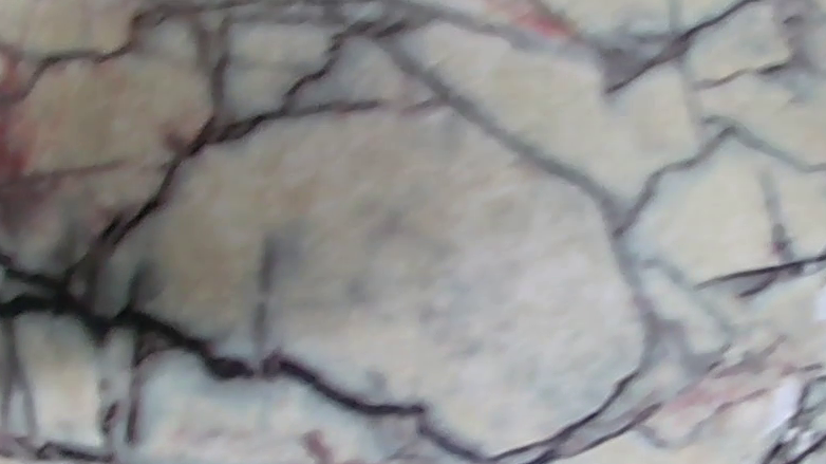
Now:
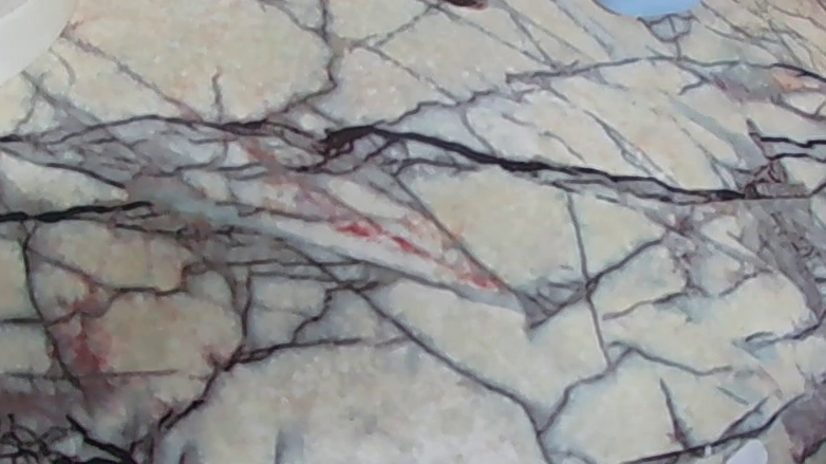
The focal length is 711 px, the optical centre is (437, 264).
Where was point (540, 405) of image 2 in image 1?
[618, 196]
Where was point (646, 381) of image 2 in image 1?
[745, 173]
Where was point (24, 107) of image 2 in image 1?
out of view
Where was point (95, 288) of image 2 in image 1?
[16, 61]
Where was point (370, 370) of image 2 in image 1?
[392, 146]
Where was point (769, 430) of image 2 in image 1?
out of view
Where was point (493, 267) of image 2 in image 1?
[560, 9]
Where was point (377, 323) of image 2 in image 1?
[403, 81]
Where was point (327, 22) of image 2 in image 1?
out of view
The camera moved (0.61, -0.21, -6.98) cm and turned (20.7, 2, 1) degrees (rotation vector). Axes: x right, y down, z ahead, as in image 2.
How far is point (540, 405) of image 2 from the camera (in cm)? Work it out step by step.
Match in image 1: (618, 196)
Lens distortion: small
Corrected for the turn = (618, 196) rotated by (-20.7, -2, -1) degrees = (598, 454)
Parallax in x = 598 - 540 = 58 px
Pixels from centre = 598 - 437 = 161 px
Depth = (focal length * move right - pixels from centre * move ahead) / parallax = (711 * 0.61 - 161 * (-6.98)) / 58 = (433.71 - (-1123.78)) / 58 = 1557.49 / 58 = 26.9 cm
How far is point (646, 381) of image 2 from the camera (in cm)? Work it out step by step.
Match in image 1: (745, 173)
Lens distortion: too large to triangulate
Depth: about 28.3 cm
